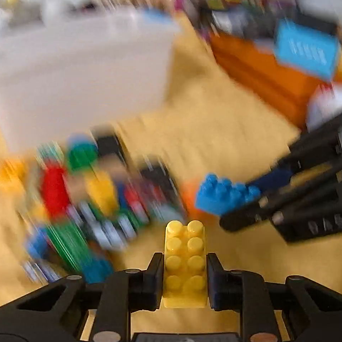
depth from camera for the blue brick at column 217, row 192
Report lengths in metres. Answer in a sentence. The blue brick at column 217, row 192 lies at roughly 0.197 m from the camera.
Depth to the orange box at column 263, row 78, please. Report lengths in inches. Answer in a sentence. The z-distance from the camera to the orange box at column 263, row 78 is 17.1 in.
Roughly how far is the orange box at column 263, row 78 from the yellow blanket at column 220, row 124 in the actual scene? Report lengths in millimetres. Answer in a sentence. Taking depth into account, the orange box at column 263, row 78 and the yellow blanket at column 220, row 124 are 156 mm apart.
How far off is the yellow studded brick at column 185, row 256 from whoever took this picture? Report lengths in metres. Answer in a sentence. From the lens, the yellow studded brick at column 185, row 256 is about 0.129 m away.
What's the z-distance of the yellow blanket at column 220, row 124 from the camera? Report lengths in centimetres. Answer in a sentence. In this image, the depth of the yellow blanket at column 220, row 124 is roughly 36.5 cm.
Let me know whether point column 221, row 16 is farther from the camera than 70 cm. No
